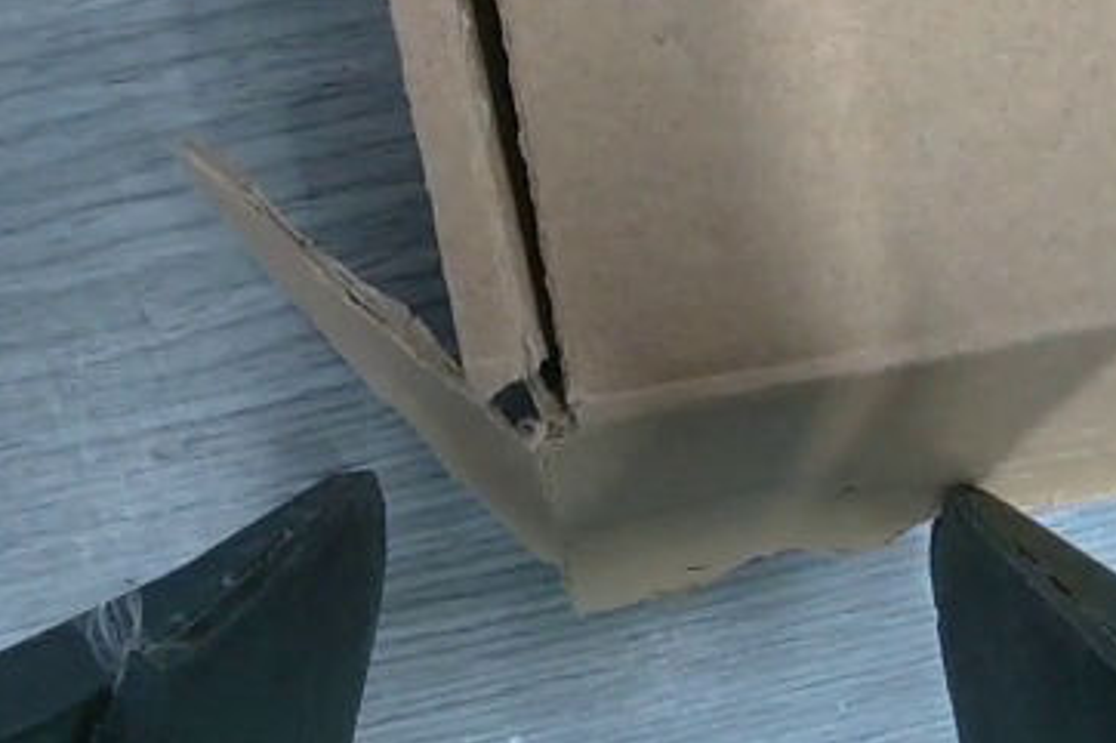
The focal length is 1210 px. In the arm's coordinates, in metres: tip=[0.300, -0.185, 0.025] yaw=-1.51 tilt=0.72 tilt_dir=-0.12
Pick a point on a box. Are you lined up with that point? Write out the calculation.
Box: pixel (1043, 60)
Where the gripper would land if lowered vertically: (645, 497)
Offset right in the image ≈ 0.024 m
Offset up in the image ≈ 0.050 m
Image right, in the arm's axes = (cos(yaw), sin(yaw)) = (cos(-1.51), sin(-1.51)) = (0.061, -0.998)
Image up, in the arm's axes = (-sin(yaw), cos(yaw)) = (0.998, 0.061)
Move = offset right × image right + offset up × image up = 0.024 × (0.061, -0.998) + 0.050 × (0.998, 0.061) = (0.051, -0.021) m
New position = tip + move = (0.300, -0.185) + (0.051, -0.021) = (0.351, -0.206) m
Distance to move = √(0.051² + (-0.021)²) = 0.055 m
Lined up (within 0.02 m)? 0.055 ≥ 0.02, so no
